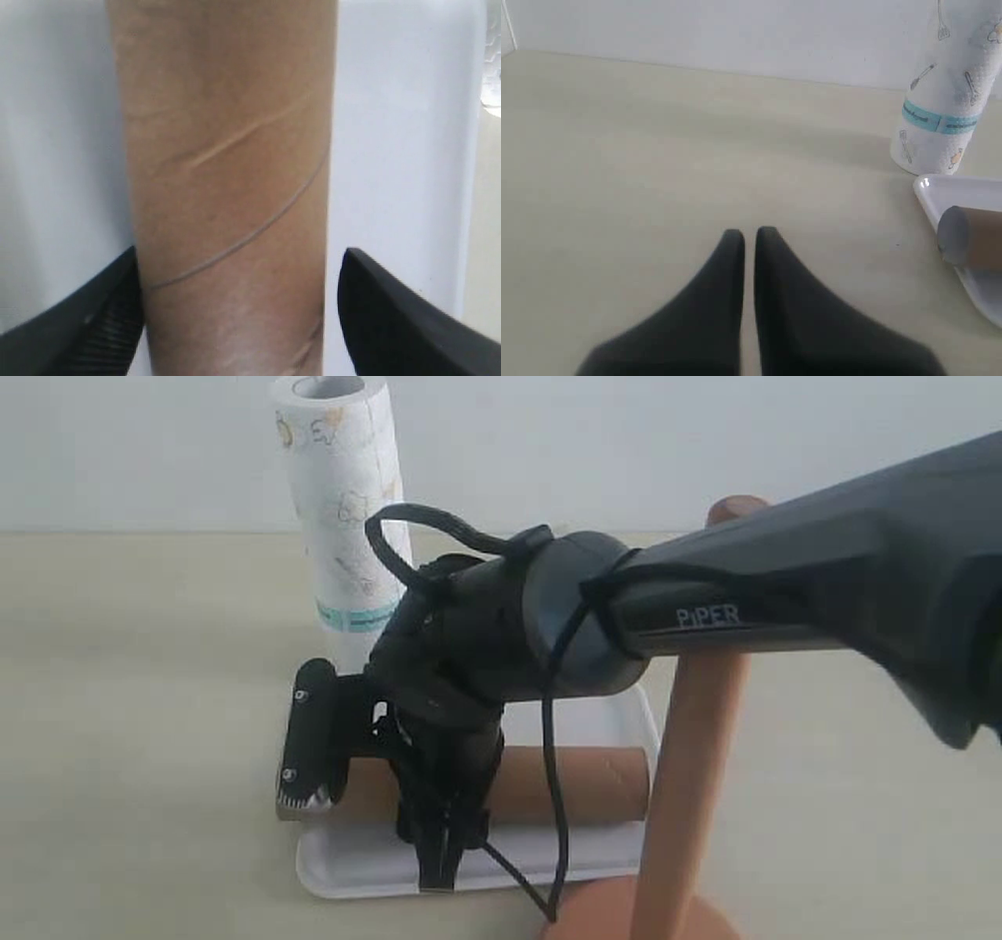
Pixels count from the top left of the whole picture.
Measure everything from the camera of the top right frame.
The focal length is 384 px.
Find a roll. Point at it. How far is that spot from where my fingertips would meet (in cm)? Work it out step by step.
Where the fingertips would meet: pixel (755, 273), depth ≈ 12.0 cm
Roll: pixel (946, 87), depth ≈ 39.1 cm
Forward = object depth - fingertip depth = 39.1 - 12.0 = 27.1 cm
Right of the fingertips ≈ 19.6 cm
Down from the fingertips ≈ -11.5 cm
Total distance = √(forward² + right² + down²) = √(27.1² + 19.6² + (-11.5)²) = 35.4 cm
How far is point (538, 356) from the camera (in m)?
0.241
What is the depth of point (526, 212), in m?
0.342
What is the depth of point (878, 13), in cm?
56.8
